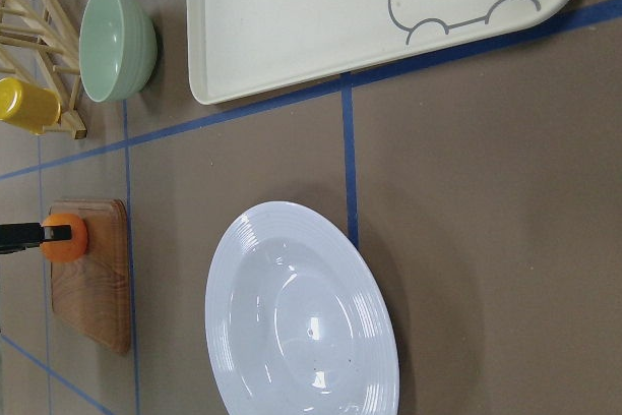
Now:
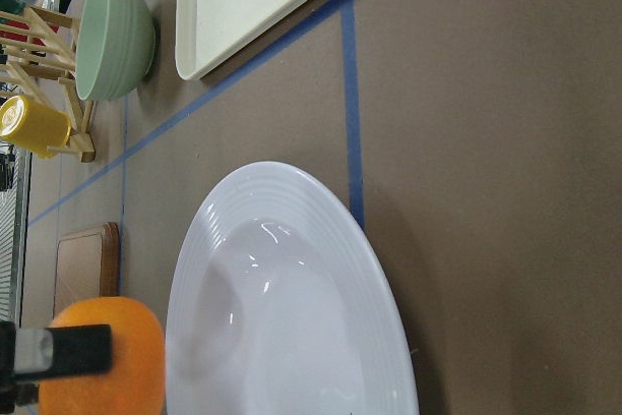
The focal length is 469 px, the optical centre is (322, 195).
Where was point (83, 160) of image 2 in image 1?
[76, 137]
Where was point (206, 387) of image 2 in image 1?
[241, 342]
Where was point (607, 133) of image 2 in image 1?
[500, 222]
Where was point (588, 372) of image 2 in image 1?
[483, 341]
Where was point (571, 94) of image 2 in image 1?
[485, 195]
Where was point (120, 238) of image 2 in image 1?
[128, 215]
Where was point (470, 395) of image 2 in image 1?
[422, 350]
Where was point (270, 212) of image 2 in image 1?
[296, 235]
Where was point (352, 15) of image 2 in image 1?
[350, 99]
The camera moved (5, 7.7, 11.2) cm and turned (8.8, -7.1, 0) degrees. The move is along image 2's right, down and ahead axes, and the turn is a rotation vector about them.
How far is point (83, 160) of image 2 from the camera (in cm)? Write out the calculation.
Match in image 1: (76, 137)
Lens distortion: small
With the camera's turn undone = (76, 137) rotated by (-8.8, 7.1, 0) degrees = (147, 211)
Shift in x = 147 − 83 = 64 px
Pixels from centre = 147 − 322 = -175 px
Depth = (focal length × move right − pixels from centre × move ahead) ÷ shift = (469 × 5 − (-175) × 11.2) ÷ 64 = (2345 − (-1960)) ÷ 64 = 4305 ÷ 64 = 67.3 cm
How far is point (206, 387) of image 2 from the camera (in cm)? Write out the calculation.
Match in image 1: (241, 342)
Lens distortion: small
With the camera's turn undone = (241, 342) rotated by (-8.8, 7.1, 0) degrees = (297, 423)
Shift in x = 297 − 206 = 91 px
Pixels from centre = 297 − 322 = -25 px
Depth = (focal length × move right − pixels from centre × move ahead) ÷ shift = (469 × 5 − (-25) × 11.2) ÷ 91 = (2345 − (-280)) ÷ 91 = 2625 ÷ 91 = 28.8 cm
